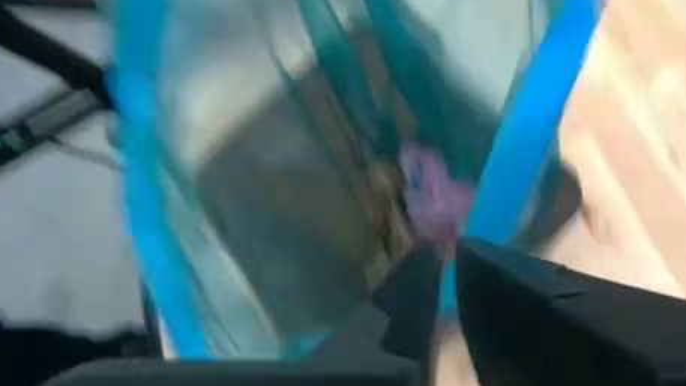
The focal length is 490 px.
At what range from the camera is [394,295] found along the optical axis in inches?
3.05

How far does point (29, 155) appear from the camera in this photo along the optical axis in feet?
2.707

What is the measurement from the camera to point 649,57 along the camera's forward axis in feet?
1.479

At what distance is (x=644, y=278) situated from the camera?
1.343 ft

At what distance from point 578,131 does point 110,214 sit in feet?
5.665

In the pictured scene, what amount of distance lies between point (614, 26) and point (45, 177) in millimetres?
2109

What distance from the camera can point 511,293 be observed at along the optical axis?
0.245ft

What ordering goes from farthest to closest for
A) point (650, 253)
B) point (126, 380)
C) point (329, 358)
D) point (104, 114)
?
point (104, 114) → point (650, 253) → point (329, 358) → point (126, 380)

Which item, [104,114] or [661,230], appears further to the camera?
[104,114]

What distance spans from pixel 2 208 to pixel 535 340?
2433mm

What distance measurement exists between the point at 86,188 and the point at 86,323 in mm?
493

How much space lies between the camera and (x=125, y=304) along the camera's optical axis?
5.553ft

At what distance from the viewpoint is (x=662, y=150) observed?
42.6 cm

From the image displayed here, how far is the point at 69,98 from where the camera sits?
0.783 m

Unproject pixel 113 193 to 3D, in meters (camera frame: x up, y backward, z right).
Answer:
(0.003, -1.846, -0.818)

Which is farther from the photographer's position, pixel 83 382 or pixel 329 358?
pixel 329 358

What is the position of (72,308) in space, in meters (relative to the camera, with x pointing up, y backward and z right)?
(-0.394, -1.786, -0.917)

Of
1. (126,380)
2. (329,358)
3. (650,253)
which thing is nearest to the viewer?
(126,380)

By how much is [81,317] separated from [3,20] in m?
1.414

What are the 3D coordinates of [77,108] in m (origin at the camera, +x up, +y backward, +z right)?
(0.128, -0.771, -0.396)

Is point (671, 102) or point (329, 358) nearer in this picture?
point (329, 358)

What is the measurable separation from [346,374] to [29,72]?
2.577 metres

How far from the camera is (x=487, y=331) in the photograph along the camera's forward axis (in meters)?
0.070
